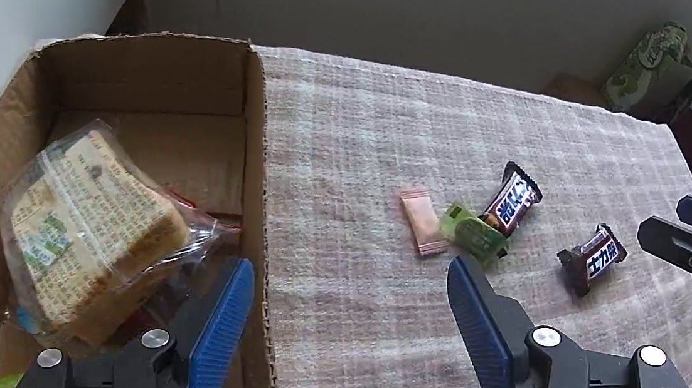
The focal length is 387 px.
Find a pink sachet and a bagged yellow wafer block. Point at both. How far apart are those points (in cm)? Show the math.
Pink sachet: pixel (420, 224), depth: about 25.0 cm
Bagged yellow wafer block: pixel (95, 228), depth: about 13.8 cm
Difference across the image: about 15.7 cm
Depth difference = 25.0 - 13.8 = 11.2 cm
Total distance = sqrt(difference across the image^2 + depth difference^2) = sqrt(15.7^2 + 11.2^2) = 19.3 cm
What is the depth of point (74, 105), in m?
0.23
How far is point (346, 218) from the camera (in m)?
0.24
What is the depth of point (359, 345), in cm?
20.1
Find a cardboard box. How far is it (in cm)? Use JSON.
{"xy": [258, 147], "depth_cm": 20.0}
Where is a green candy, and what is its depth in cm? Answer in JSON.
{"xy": [474, 239], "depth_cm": 25.0}
